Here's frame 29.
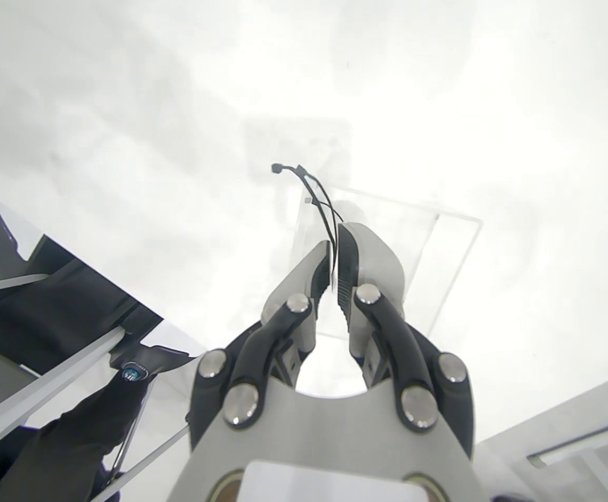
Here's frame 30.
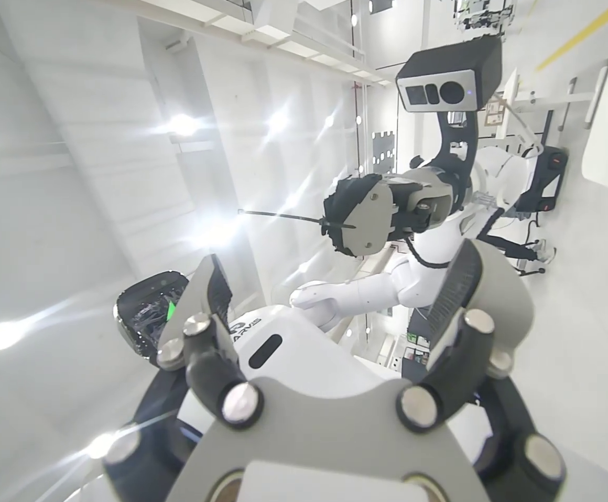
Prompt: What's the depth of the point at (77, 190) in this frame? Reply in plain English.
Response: Along the camera's viewing axis, the point at (77, 190) is 358.7cm out.

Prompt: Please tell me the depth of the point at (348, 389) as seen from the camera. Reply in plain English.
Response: Relative to the camera, the point at (348, 389) sits at a depth of 36.3cm.

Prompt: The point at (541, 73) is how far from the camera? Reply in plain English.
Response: The depth at the point at (541, 73) is 271.6cm.

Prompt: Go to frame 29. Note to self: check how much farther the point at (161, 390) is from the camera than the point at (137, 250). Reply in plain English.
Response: From the camera, the point at (161, 390) is more distant than the point at (137, 250) by 113.4cm.

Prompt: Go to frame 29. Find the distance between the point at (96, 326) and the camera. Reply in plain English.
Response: Judging by eye, the point at (96, 326) is 60.3cm from the camera.

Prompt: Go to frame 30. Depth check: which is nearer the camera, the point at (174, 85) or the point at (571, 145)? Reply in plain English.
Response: Between the point at (571, 145) and the point at (174, 85), the nearer to the camera turns out to be the point at (571, 145).

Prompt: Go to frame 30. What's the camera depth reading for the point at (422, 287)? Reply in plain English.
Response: Relative to the camera, the point at (422, 287) sits at a depth of 49.2cm.

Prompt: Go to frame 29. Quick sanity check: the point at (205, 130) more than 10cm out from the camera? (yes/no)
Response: Yes.

